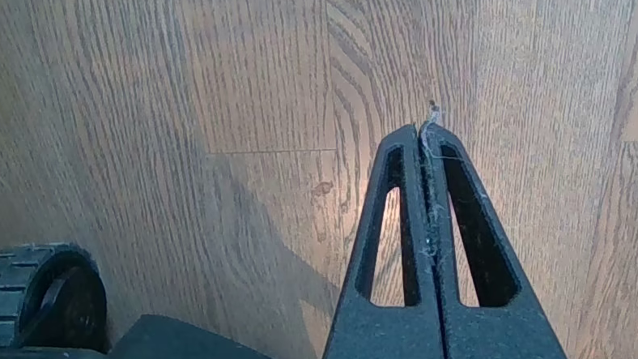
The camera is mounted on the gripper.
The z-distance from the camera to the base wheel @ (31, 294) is 46.2 cm.
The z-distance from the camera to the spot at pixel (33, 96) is 48.9 cm.
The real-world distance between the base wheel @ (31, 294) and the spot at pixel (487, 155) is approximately 40.4 cm.
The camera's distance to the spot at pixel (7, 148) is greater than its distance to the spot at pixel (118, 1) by 7.4 cm.
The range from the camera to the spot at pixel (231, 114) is 47.2 cm.
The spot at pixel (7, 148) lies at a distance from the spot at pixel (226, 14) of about 25.0 cm.
